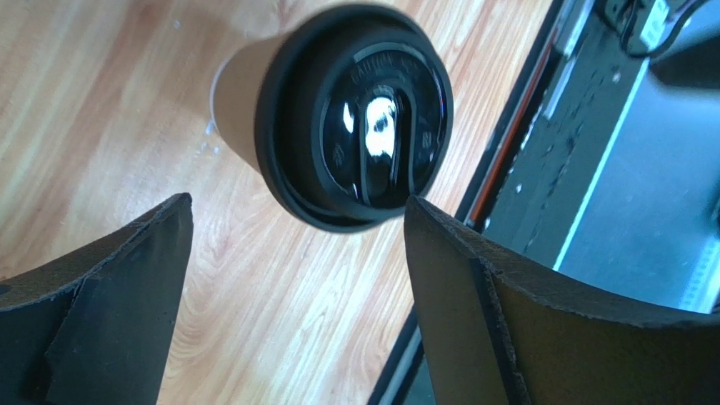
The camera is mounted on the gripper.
Compute the lateral displacement of the black lid at (355,98) from the center of the fingertips. Use a full sentence. Measured sideways from the fingers, the position of the black lid at (355,98) is 19 millimetres to the right.
how far do I still have to push forward to be even with the black lid at (355,98)
Use a full sentence. The gripper's remaining advance to be level with the black lid at (355,98) is 34 millimetres.
